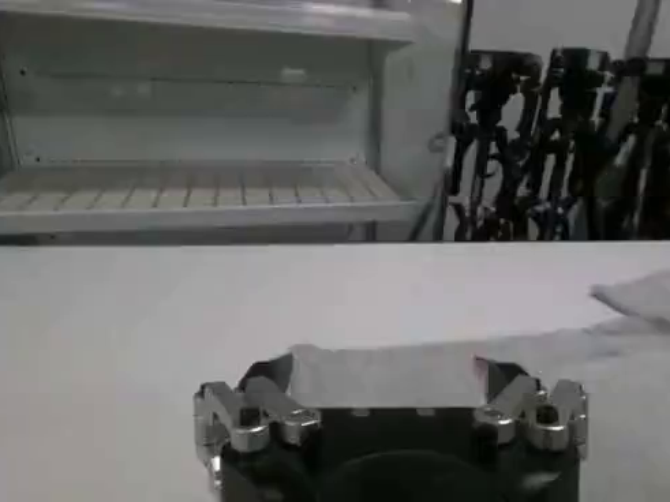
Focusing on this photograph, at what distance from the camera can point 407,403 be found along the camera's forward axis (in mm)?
328

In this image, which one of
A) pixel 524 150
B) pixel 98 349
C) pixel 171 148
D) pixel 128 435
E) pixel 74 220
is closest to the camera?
pixel 128 435

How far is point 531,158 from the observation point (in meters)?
1.178

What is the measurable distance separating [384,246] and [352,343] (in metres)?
0.232

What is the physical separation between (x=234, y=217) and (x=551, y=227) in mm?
871

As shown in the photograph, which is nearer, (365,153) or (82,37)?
(82,37)

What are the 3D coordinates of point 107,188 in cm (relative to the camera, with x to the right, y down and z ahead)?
(-48.8, -13.3, 99.0)

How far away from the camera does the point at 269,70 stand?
118.5 cm

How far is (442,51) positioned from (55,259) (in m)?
0.725

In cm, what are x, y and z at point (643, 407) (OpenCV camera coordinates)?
(23.5, 11.9, 32.8)

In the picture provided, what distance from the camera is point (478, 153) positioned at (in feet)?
3.719

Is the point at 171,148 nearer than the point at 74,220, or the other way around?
the point at 74,220

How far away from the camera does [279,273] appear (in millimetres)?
516

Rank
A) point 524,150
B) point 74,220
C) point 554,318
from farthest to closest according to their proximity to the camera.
point 524,150 → point 74,220 → point 554,318

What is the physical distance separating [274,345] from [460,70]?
651 millimetres

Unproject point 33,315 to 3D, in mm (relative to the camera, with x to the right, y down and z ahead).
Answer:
(-270, 58, 415)

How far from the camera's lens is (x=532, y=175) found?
1195 millimetres

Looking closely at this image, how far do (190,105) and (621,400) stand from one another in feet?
3.736

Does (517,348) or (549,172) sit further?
(549,172)

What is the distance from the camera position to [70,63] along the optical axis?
1088 mm

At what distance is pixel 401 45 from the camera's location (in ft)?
3.366

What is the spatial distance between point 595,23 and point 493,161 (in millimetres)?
940

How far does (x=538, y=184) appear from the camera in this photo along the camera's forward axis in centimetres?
119.8
